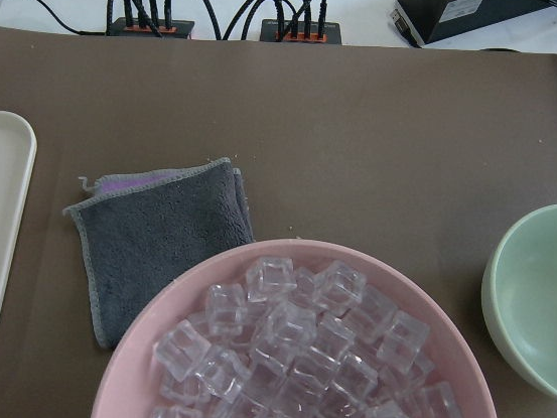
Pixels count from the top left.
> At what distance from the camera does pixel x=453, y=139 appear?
~40.5cm
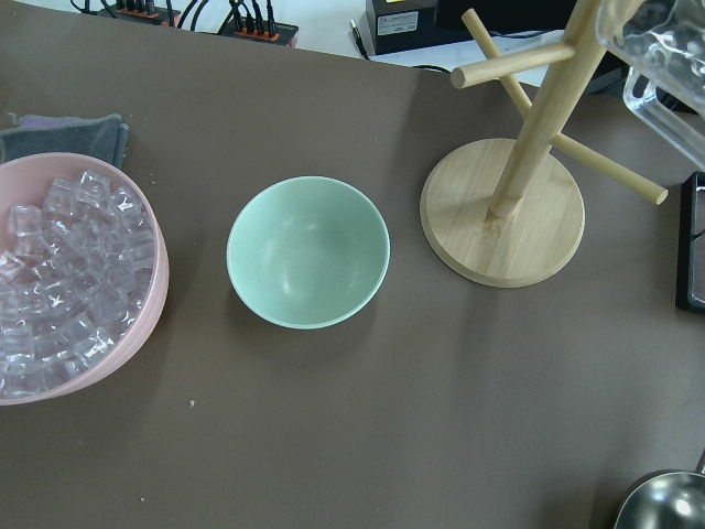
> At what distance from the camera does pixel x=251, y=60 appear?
~55.7cm
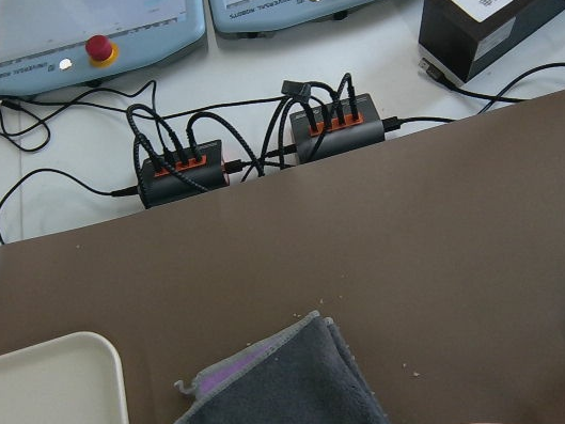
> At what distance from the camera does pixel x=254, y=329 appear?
~38.5cm
